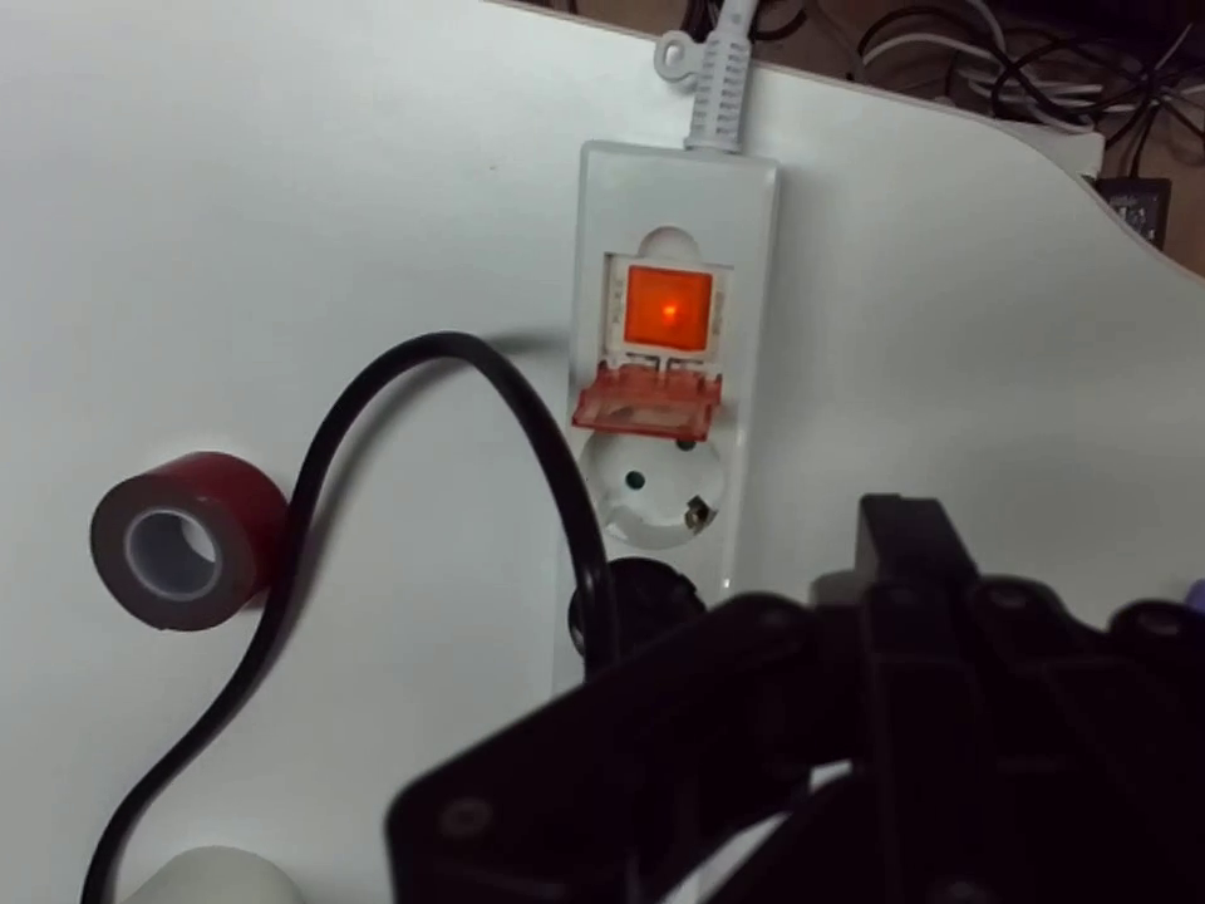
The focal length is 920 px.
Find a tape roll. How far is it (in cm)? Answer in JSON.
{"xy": [239, 507], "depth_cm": 27.7}
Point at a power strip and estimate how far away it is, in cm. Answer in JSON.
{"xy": [746, 327], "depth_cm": 23.1}
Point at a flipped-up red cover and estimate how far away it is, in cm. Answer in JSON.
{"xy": [645, 406], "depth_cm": 22.4}
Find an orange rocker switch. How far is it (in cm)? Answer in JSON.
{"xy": [669, 308], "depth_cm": 23.1}
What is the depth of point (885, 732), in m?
0.092
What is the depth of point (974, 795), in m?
0.081
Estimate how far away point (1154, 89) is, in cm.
89.4
